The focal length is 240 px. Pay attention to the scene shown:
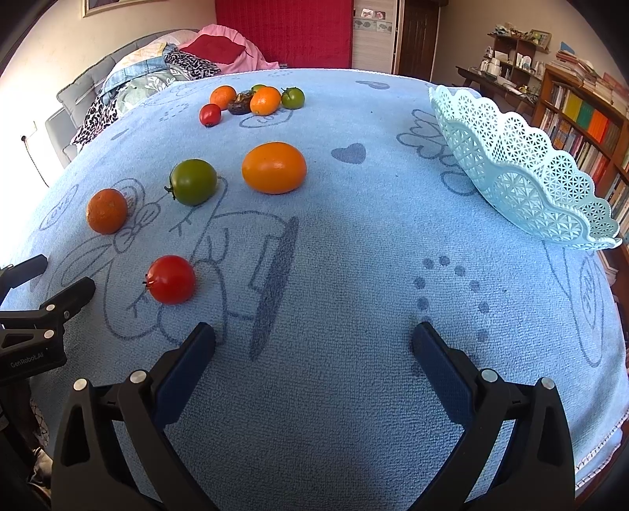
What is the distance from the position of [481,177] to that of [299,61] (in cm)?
322.0

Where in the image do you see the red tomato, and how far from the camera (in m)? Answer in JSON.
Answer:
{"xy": [171, 279], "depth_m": 0.109}

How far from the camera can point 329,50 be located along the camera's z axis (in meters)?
2.14

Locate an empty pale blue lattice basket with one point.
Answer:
(523, 173)

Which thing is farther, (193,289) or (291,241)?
(291,241)

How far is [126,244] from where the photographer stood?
0.15 m

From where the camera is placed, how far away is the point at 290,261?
136 millimetres

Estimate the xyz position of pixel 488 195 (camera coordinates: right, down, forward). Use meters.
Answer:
(0.126, -0.045, 0.134)

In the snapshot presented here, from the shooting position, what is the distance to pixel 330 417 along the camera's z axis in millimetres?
89

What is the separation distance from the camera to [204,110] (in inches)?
9.18

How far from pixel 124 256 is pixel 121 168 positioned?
15.0cm

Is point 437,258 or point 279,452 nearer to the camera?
point 279,452

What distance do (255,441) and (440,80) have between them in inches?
207.20

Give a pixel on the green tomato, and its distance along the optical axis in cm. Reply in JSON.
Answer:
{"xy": [194, 182], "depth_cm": 14.7}

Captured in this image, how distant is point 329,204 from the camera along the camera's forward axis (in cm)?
16.2

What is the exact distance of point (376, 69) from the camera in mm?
2462

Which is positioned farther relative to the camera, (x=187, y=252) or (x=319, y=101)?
(x=319, y=101)

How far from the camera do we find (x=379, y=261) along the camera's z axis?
135 mm

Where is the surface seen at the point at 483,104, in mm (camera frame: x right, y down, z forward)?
(197, -175, 182)
